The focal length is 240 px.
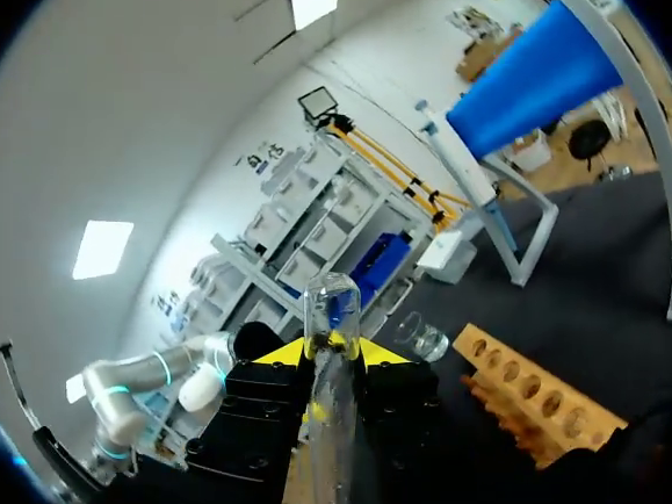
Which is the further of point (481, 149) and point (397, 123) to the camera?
point (397, 123)

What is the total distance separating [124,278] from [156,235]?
0.66 metres

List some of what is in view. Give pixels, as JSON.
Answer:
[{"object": "clear beaker", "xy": [421, 335]}]

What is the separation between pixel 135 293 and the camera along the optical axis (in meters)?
2.37

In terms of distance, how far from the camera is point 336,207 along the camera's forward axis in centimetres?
175.6

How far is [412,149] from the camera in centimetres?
230.1

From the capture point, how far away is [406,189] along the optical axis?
1.65m

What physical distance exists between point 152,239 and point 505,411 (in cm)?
305.9

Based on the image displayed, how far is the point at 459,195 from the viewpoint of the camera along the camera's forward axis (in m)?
2.33

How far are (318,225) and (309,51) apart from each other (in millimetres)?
2212

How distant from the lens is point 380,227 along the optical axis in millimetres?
2357

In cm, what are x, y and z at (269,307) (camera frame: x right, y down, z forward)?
(-54.0, 45.0, 191.7)

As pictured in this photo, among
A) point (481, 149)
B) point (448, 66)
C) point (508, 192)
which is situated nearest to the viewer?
point (481, 149)

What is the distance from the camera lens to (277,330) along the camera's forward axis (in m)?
1.86

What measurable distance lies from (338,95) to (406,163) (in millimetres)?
1057

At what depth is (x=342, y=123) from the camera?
70.01 inches

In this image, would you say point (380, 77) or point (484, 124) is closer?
point (484, 124)

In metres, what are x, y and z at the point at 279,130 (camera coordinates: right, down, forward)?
(-0.595, -1.276, 2.304)
